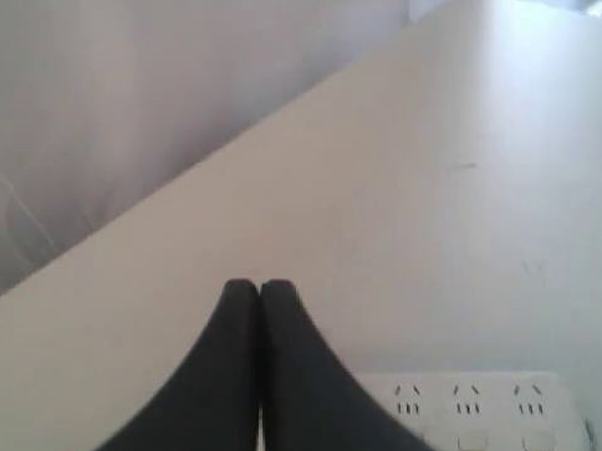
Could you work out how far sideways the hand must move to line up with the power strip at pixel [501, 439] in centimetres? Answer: 16.8 centimeters right
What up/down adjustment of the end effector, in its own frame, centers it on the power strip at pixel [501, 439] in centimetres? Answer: 25.0 centimeters down
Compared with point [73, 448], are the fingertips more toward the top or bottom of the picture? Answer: top
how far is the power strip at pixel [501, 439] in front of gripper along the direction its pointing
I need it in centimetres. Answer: 22.4 centimeters
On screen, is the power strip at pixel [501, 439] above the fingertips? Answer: no
